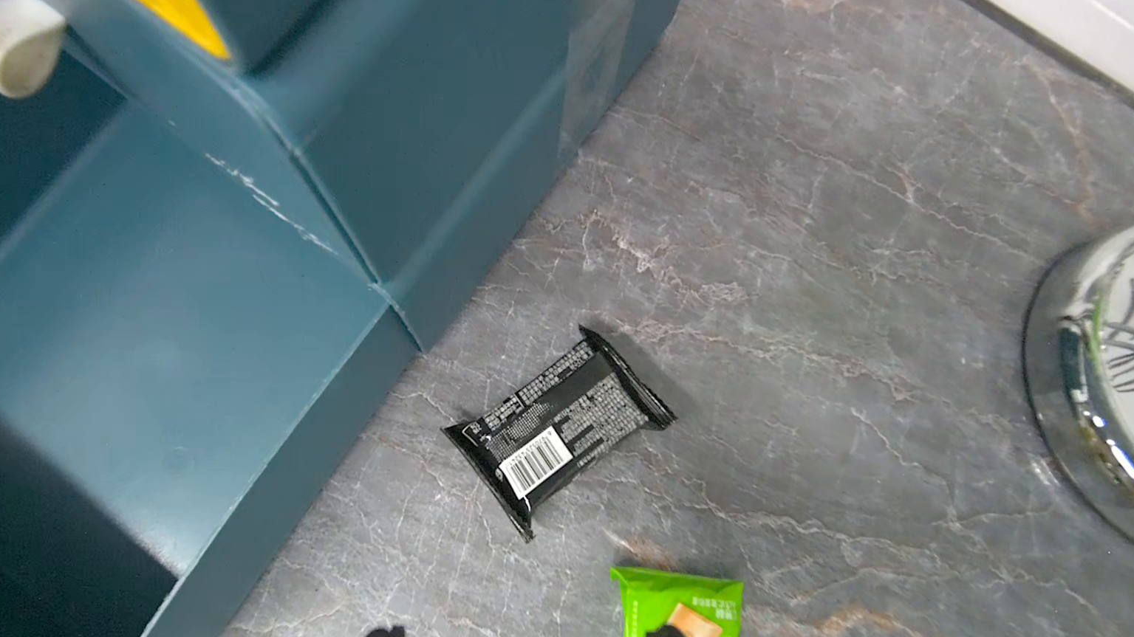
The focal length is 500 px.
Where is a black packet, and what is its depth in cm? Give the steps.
Pixel: (584, 403)
Edges: (487, 484), (629, 366)
Span in the image = √((629 - 487)² + (484 - 366)²) = 185 px
Physical span ≈ 7.3 cm
Distance from the camera = focal length · physical span / span in the image = 500 · 7.3 / 185 = 19.7 cm
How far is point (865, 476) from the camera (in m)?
0.215
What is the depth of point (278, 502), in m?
0.176
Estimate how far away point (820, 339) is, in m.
0.227
